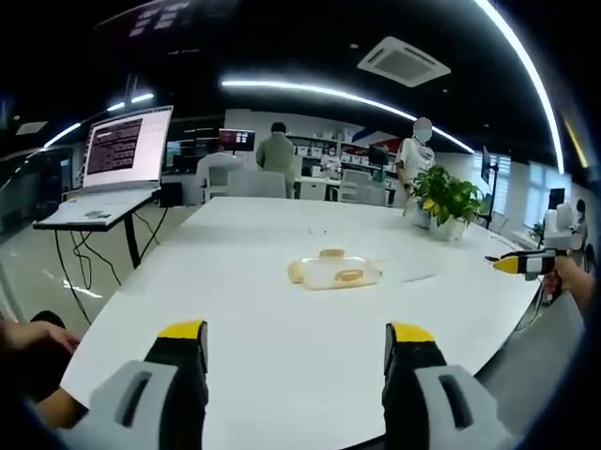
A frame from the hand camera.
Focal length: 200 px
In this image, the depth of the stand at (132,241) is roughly 52.0 centimeters.
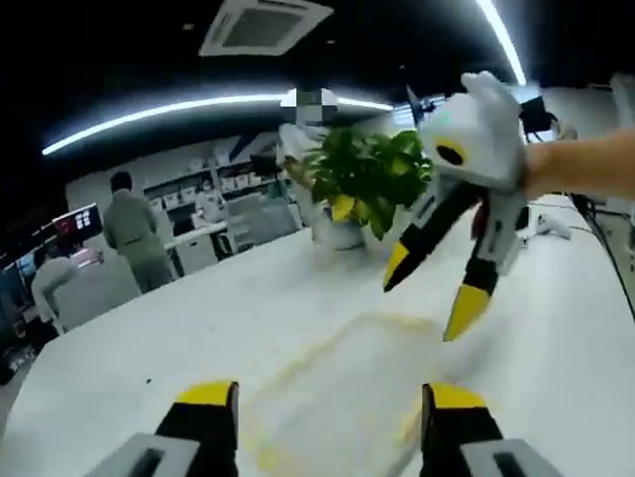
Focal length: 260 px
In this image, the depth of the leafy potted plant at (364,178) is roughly 53.1 centimeters.
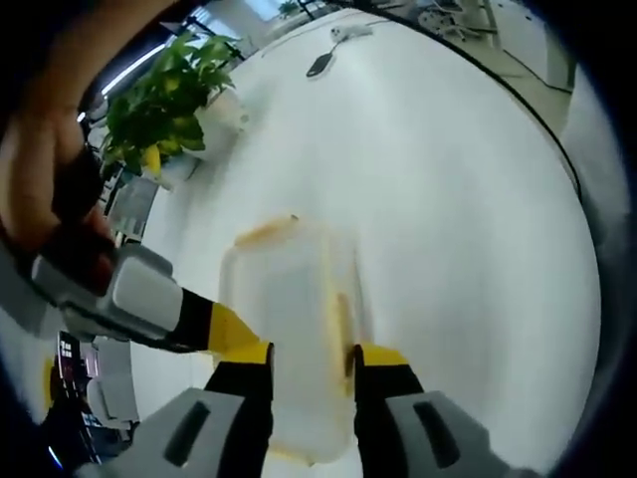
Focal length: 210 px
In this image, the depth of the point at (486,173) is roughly 14.4 centimeters.
